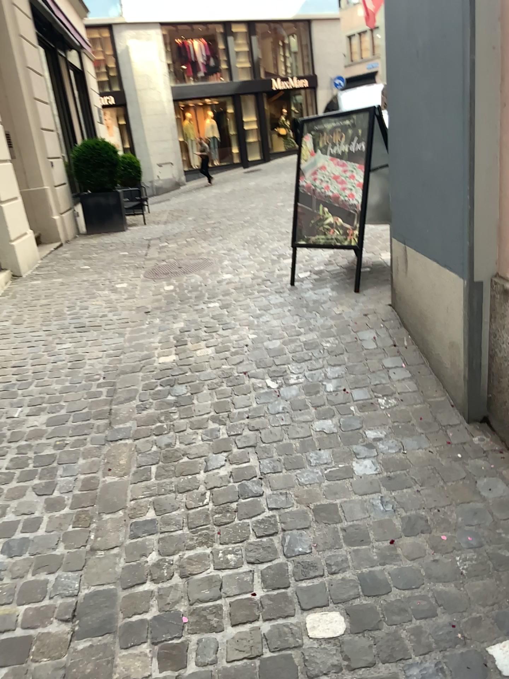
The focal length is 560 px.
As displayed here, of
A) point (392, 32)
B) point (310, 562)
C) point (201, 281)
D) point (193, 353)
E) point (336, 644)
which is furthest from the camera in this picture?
point (201, 281)

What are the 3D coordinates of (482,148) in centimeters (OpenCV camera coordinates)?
(79, -63, 193)

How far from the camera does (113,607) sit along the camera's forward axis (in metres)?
1.71

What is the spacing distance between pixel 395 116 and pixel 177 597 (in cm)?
228

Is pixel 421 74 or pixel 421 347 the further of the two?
pixel 421 347

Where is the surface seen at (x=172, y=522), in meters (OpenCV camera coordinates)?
(-0.29, 0.68, 2.00)

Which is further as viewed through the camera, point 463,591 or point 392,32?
point 392,32

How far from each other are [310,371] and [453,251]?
94 centimetres

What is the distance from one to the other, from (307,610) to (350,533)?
1.02 ft

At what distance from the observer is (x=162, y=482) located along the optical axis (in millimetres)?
2211

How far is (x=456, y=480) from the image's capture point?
2.00 meters

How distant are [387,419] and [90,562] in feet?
4.20

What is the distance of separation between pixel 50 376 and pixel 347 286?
1.93m

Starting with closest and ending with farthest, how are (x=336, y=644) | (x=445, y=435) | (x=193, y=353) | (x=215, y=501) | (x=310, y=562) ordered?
(x=336, y=644) < (x=310, y=562) < (x=215, y=501) < (x=445, y=435) < (x=193, y=353)

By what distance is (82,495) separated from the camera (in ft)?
7.18

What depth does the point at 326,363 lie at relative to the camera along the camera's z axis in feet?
9.36

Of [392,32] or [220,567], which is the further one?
[392,32]

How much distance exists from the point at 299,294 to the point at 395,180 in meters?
1.11

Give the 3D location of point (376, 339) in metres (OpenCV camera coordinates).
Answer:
(0.65, 0.04, 2.98)

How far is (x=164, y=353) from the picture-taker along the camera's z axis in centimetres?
326

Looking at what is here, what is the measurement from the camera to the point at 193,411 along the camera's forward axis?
2646mm

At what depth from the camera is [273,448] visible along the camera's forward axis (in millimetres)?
2312

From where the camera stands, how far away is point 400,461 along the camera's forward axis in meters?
2.12
